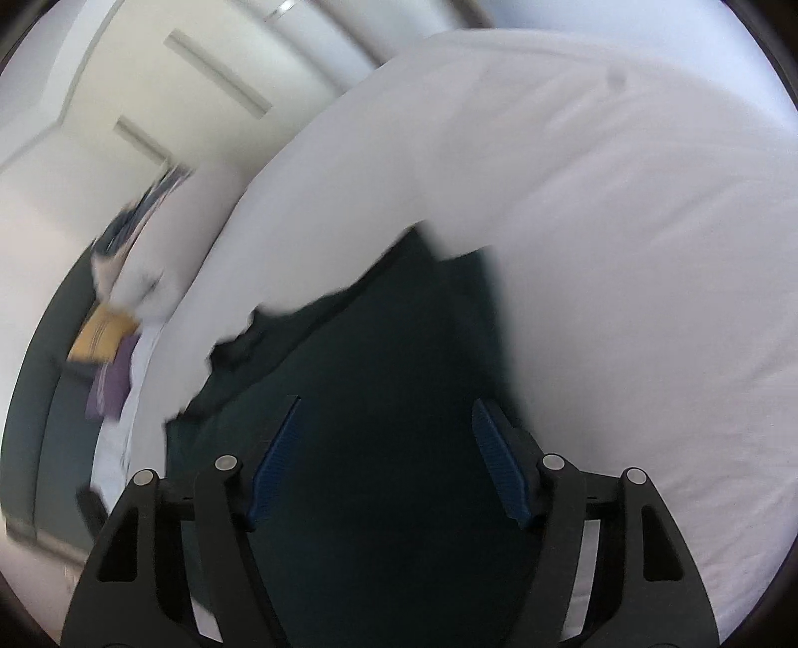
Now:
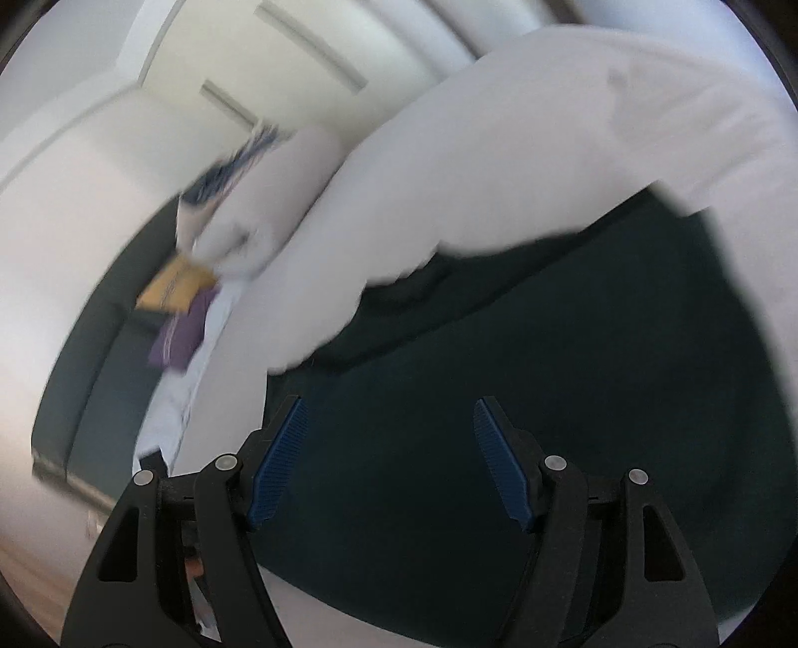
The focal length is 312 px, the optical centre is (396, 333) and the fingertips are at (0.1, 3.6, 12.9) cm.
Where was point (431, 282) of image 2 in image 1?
[256, 338]
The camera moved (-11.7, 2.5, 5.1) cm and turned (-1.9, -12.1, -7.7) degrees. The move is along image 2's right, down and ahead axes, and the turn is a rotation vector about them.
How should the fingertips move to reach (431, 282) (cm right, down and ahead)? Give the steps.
Match in image 1: (256, 338)
Lens distortion: too large to triangulate
Estimated depth ≈ 33.1 cm
Right of the camera = (x - centre x) · depth / focal length = (431 - 396) · 33.1 / 312 = 3.7 cm
Down from the camera = (y - centre y) · depth / focal length = (282 - 333) · 33.1 / 312 = -5.4 cm
Offset = (right, down, depth) - fingertips = (3.7, -5.4, 33.1) - (0.1, 3.6, 12.9) = (3.6, -9.0, 20.2) cm
Between the fingers? no
